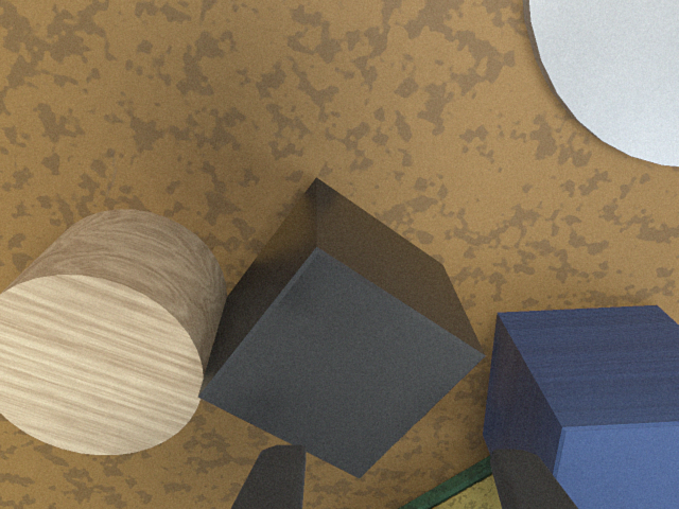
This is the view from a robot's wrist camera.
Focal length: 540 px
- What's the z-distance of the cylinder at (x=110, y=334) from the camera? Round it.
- Somewhere near 0.11 meters.
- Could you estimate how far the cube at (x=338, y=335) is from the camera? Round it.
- It's about 0.10 meters away.
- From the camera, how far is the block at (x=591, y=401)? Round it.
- Looks like 0.12 meters.
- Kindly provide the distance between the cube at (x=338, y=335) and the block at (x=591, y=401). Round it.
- Approximately 0.06 meters.
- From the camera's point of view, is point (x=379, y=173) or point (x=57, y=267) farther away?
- Point (x=379, y=173) is farther.
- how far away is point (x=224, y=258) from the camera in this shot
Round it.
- 0.14 meters from the camera.
